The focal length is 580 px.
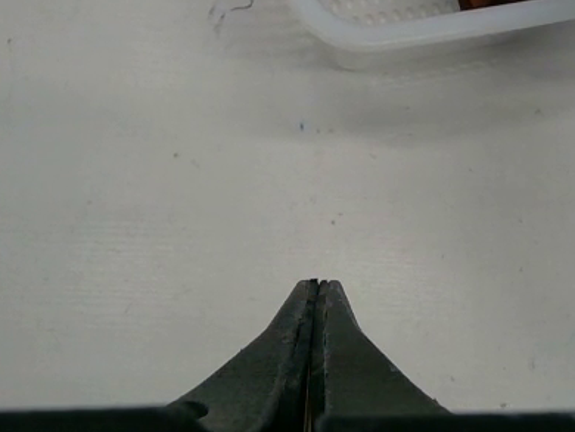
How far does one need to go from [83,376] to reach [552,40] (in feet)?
1.182

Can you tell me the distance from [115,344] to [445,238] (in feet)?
0.646

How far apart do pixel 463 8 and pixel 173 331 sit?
270 millimetres

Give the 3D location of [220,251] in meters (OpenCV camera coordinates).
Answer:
(-0.038, 0.020, 0.336)

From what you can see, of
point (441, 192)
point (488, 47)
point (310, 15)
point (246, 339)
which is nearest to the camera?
point (310, 15)

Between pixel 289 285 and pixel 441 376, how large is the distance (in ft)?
0.333

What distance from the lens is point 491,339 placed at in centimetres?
33.0

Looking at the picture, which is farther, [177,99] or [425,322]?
[177,99]

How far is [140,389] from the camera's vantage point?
319mm

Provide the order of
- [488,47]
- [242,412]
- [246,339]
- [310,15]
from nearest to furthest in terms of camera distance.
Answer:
[242,412]
[310,15]
[246,339]
[488,47]

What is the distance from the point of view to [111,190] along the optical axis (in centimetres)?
34.2

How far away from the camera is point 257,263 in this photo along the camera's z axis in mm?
335

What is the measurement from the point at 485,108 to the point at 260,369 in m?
0.317

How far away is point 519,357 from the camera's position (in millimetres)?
329

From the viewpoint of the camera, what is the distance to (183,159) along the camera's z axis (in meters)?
0.347

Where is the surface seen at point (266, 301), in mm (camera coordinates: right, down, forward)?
(-11, 48, 331)

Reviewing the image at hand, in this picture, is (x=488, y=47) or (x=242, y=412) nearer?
(x=242, y=412)

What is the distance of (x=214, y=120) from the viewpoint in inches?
13.91

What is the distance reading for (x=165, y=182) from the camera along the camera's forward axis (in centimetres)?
34.4

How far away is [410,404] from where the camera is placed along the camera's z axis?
0.243 feet

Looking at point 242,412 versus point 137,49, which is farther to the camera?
point 137,49

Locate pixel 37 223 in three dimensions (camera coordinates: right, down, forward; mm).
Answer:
(-138, 4, 336)

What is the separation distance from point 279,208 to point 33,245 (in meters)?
0.137
